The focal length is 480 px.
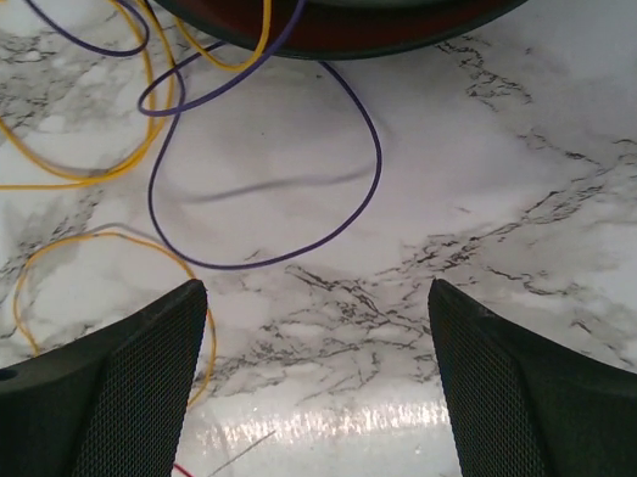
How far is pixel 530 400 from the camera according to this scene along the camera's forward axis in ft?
0.260

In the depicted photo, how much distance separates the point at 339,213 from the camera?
0.189 metres

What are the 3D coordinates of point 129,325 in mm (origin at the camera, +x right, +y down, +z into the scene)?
(-41, 19, 105)

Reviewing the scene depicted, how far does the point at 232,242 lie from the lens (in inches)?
7.96

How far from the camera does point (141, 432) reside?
0.099 m

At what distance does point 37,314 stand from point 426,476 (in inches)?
7.84

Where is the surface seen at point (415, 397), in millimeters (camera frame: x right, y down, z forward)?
(41, 67, 200)

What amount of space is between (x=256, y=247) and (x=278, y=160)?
38mm

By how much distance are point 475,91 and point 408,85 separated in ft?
0.077

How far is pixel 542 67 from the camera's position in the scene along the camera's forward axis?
16.0 centimetres

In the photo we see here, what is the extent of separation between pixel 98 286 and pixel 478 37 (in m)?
0.192

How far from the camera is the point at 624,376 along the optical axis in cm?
7.7

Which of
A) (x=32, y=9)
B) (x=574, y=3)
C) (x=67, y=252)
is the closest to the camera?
(x=574, y=3)

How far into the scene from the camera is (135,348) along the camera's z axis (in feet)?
0.313

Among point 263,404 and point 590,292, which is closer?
point 590,292

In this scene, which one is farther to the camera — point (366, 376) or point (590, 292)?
point (366, 376)

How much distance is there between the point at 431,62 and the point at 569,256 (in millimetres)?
86

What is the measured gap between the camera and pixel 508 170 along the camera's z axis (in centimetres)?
17.1

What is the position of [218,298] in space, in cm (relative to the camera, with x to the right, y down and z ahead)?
(-4.4, 2.6, 21.0)

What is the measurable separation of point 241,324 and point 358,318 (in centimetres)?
5.2

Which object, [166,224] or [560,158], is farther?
[166,224]

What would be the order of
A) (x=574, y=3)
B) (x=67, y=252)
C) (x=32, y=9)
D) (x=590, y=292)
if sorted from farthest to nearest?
(x=67, y=252) > (x=32, y=9) > (x=590, y=292) > (x=574, y=3)

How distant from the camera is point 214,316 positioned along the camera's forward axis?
213 mm
